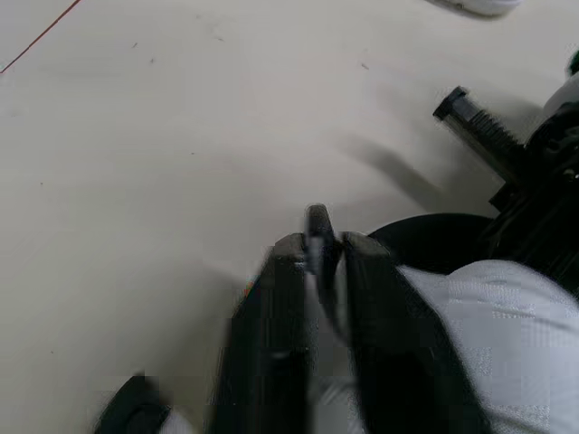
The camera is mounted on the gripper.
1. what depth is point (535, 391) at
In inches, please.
2.6
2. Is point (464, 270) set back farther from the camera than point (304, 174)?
No.
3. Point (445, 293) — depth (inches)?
3.2
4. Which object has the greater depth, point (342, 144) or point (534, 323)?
point (342, 144)
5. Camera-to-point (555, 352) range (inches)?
2.8
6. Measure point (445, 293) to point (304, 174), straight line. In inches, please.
3.2
